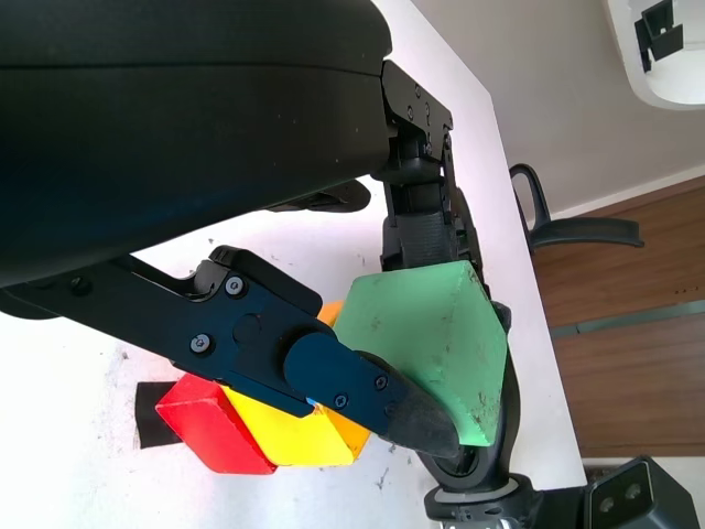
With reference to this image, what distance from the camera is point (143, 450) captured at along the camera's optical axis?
0.184 meters

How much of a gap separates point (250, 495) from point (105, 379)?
9.5cm

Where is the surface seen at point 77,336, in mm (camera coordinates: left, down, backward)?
(113, 31, -177)

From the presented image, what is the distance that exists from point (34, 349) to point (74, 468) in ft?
0.158

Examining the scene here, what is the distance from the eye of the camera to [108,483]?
0.563 feet

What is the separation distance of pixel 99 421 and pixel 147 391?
0.022 meters

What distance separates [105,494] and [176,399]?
43 millimetres

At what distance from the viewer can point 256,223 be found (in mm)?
258

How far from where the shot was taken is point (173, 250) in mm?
216

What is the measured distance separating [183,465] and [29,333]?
0.284ft

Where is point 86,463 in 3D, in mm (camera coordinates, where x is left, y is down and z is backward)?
(104, 79, -168)

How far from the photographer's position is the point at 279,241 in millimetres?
268

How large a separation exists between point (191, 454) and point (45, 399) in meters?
0.067

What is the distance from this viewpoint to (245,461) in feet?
0.608

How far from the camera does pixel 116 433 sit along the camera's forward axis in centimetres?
17.8

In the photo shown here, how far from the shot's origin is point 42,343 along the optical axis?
16.7 centimetres

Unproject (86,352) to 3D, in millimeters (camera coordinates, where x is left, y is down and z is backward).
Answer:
(110, 38, -178)

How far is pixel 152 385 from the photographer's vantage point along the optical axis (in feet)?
0.639
